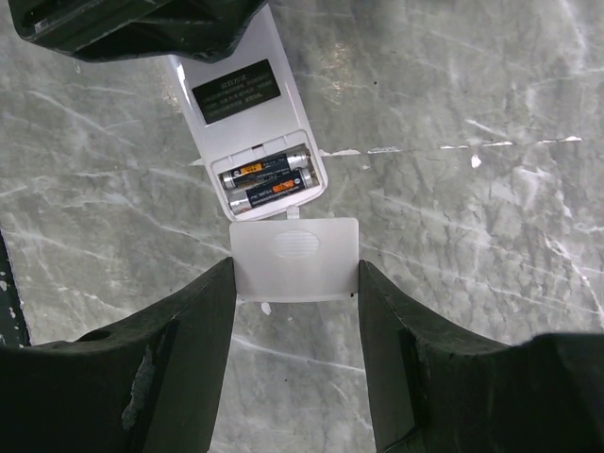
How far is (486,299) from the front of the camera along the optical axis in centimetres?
22.3

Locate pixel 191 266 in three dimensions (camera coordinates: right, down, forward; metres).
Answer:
(-0.065, 0.023, 0.204)

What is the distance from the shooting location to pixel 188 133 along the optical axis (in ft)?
0.62

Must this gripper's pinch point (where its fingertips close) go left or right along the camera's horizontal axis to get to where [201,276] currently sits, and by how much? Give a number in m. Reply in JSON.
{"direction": "left", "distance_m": 0.031}

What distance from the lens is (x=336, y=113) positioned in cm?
19.1

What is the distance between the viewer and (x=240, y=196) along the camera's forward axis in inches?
7.22

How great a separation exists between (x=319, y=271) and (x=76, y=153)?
0.14 metres

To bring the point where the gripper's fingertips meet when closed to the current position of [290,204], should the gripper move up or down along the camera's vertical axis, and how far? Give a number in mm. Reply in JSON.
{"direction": "up", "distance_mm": 29}

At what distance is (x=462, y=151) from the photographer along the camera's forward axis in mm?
201

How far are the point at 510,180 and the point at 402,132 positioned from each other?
69mm

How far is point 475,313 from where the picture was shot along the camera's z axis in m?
0.23

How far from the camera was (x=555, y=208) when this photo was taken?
8.38 inches

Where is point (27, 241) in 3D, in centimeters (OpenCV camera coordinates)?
(-14.9, 0.9, 19.4)

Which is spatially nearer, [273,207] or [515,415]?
[515,415]

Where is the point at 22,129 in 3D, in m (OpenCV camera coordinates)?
(-0.142, -0.047, 0.182)

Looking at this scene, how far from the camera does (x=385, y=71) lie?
188 mm

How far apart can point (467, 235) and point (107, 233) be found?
19.9 centimetres

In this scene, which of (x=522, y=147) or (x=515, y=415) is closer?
(x=515, y=415)

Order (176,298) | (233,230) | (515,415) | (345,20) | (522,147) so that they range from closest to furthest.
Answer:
(515,415) < (176,298) < (233,230) < (345,20) < (522,147)

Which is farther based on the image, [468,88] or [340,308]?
[340,308]

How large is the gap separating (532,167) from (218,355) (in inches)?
7.55

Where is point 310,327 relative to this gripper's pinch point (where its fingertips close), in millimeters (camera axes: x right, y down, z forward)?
(6, 42, 69)

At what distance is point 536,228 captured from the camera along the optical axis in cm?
21.5

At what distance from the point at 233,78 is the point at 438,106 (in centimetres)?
10.6

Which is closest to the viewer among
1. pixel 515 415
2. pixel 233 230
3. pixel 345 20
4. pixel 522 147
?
pixel 515 415

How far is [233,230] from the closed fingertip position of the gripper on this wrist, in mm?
29

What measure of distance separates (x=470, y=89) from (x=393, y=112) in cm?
4.3
